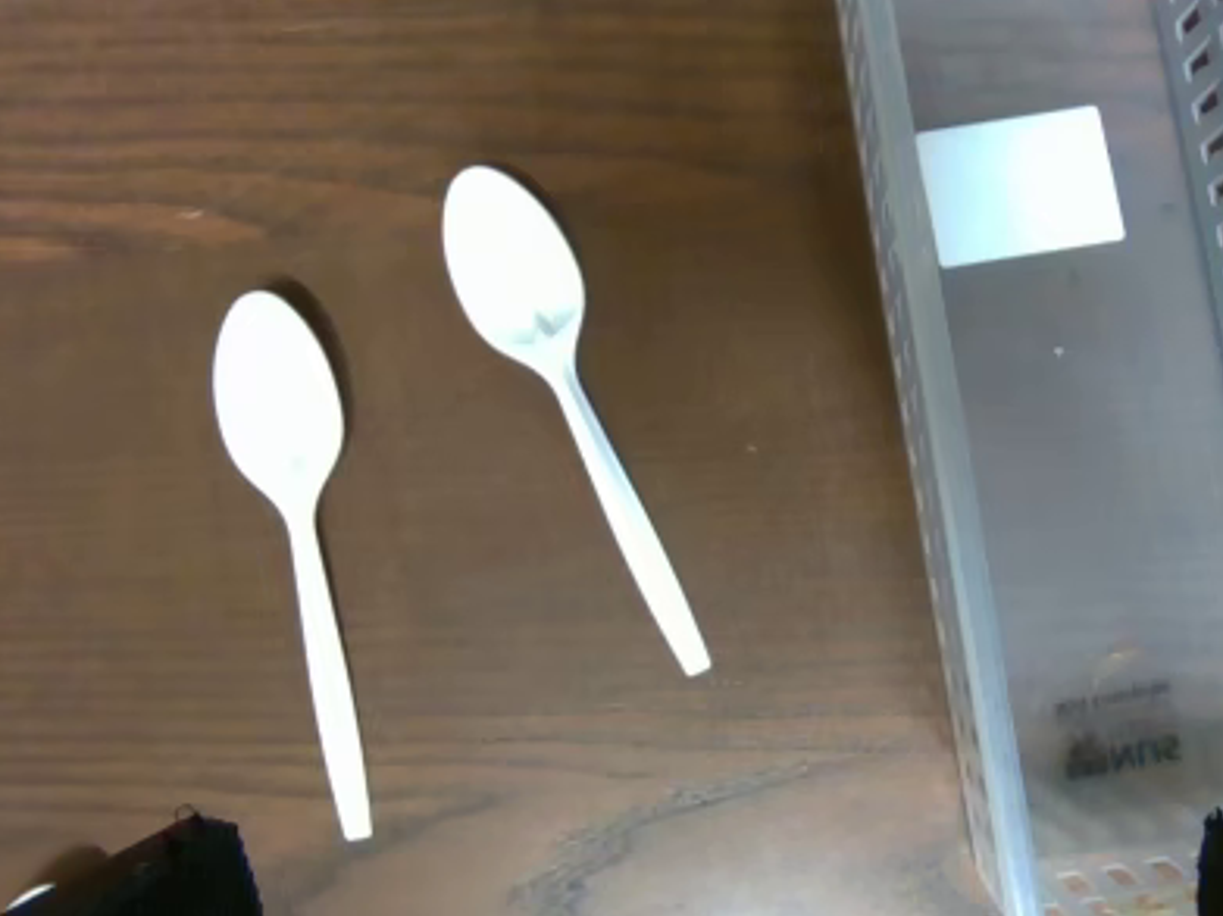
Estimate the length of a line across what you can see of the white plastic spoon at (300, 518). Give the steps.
Real size ≈ 17.1 cm
Edge pixels: (255, 291), (364, 837)
Apparent size = √((364 − 255)² + (837 − 291)²) = 557 px
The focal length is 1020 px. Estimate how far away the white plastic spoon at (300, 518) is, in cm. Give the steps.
Depth = focal length × real size ÷ apparent size = 1020 × 17.1 ÷ 557 = 31.3 cm
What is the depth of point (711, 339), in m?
0.323
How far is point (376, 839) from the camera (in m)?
0.311
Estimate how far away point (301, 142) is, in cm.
32.6
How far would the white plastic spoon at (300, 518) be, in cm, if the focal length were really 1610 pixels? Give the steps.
Depth = focal length × real size ÷ apparent size = 1610 × 17.1 ÷ 557 = 49.4 cm
